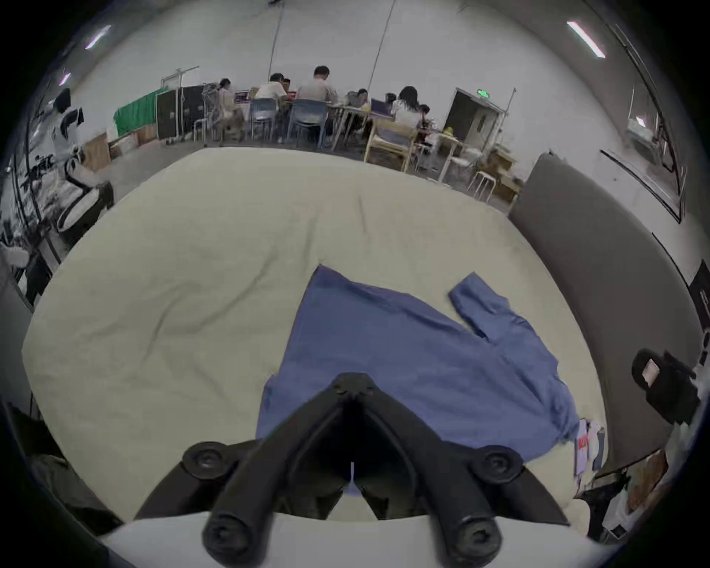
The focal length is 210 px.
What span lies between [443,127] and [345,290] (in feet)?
20.715

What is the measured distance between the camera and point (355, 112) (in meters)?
2.417

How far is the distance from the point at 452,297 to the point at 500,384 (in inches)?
8.78

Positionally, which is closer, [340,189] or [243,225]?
[243,225]

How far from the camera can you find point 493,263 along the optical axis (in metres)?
0.613

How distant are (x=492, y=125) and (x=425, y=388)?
7.017 meters

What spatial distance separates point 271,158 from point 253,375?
0.986 meters

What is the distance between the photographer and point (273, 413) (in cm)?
23.2

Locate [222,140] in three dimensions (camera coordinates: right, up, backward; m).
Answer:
(-2.343, 2.563, -2.643)

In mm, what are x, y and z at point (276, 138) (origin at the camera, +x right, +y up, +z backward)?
(-1341, 2490, -2851)

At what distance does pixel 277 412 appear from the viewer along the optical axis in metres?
0.234

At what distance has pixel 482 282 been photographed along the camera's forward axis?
0.524m

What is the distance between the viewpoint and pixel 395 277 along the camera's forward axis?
1.499ft

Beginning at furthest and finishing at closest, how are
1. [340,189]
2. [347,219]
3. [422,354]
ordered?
[340,189] > [347,219] > [422,354]

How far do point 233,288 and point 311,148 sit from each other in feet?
10.953

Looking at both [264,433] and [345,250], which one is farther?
[345,250]

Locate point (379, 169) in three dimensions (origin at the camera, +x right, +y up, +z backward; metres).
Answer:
(0.128, 0.606, -0.995)

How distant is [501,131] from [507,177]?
5.838 feet

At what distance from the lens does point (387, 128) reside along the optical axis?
78.07 inches

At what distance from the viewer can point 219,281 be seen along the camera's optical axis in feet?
1.146

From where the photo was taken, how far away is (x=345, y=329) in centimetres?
34.6

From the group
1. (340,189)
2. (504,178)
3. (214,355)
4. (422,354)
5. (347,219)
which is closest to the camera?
(214,355)
